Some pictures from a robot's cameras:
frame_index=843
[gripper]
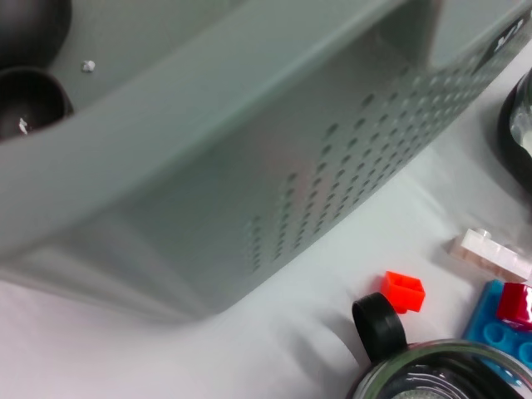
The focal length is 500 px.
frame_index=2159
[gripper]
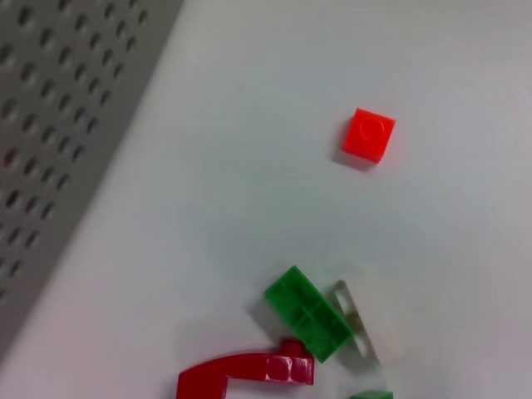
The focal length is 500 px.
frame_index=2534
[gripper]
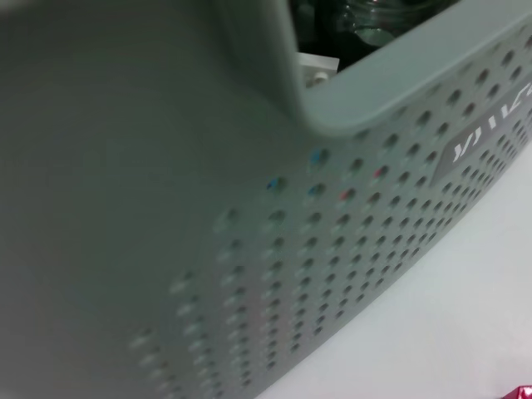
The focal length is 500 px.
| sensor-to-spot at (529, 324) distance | 22.1 cm |
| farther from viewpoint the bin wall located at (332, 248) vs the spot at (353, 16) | the spot at (353, 16) |
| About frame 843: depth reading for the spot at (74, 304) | 22.9 cm |
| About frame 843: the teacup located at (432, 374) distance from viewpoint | 19.8 cm |
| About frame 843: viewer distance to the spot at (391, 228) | 24.3 cm |
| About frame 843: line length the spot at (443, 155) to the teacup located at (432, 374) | 10.9 cm |
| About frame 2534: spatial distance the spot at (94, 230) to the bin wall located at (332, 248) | 7.7 cm |
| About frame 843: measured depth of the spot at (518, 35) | 17.9 cm |
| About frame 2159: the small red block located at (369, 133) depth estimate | 19.2 cm |
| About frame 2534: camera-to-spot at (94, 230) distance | 6.5 cm |
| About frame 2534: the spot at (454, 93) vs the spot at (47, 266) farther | the spot at (454, 93) |
